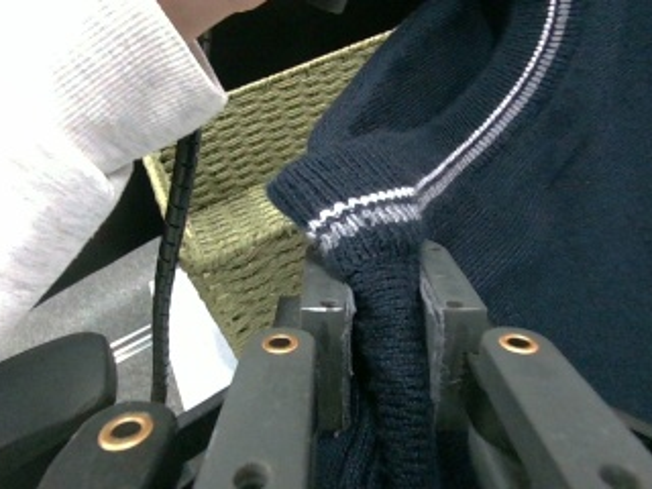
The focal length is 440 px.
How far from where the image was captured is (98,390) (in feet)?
1.040

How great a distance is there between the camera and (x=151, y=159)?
1.240ft

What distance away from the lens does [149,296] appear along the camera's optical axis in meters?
1.460

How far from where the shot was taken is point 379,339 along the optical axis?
0.284ft

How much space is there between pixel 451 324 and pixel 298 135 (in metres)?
0.466

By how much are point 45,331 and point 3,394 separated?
133.7 centimetres

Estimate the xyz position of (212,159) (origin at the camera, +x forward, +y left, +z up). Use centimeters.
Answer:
(48.8, 12.4, 9.3)

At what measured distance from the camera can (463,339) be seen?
0.076 meters

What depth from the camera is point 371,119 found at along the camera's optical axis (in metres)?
0.116

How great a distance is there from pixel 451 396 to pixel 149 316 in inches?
56.76

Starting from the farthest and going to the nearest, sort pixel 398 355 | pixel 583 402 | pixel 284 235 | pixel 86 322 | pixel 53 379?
pixel 86 322 > pixel 53 379 > pixel 284 235 > pixel 398 355 > pixel 583 402

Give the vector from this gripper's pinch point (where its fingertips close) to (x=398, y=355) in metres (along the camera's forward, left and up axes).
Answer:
(-0.027, -0.003, -0.015)

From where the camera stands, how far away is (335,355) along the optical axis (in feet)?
0.259

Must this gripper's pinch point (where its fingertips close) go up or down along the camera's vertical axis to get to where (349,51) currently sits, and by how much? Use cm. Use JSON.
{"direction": "up", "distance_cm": 22.2}

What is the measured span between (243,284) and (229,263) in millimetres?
18

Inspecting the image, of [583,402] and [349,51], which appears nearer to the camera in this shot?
[583,402]

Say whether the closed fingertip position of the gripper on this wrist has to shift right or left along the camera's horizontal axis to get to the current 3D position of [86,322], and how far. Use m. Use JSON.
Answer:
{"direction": "left", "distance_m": 0.781}

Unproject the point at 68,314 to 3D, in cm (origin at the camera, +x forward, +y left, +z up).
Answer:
(148.8, 86.1, -23.5)

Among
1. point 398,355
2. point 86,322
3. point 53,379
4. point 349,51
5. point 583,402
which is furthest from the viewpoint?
point 86,322

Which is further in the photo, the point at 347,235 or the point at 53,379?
the point at 53,379

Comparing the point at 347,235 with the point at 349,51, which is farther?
the point at 349,51

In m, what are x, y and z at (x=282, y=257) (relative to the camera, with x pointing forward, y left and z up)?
(0.275, 0.027, -0.008)

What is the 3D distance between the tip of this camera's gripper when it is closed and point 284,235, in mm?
161

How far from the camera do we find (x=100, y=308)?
4.824 feet

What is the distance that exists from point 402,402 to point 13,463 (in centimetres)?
32.9

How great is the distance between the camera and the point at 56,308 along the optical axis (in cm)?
153.1
